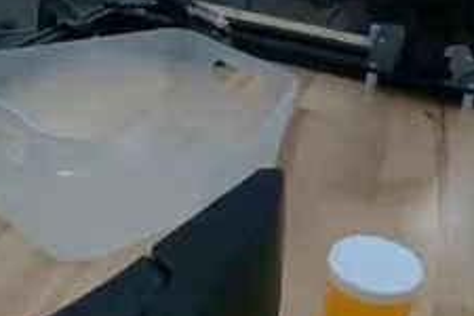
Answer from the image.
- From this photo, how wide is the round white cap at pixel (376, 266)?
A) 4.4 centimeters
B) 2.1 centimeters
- A) 4.4 centimeters
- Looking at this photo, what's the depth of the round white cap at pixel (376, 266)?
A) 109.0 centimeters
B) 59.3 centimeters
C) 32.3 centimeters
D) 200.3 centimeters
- C) 32.3 centimeters
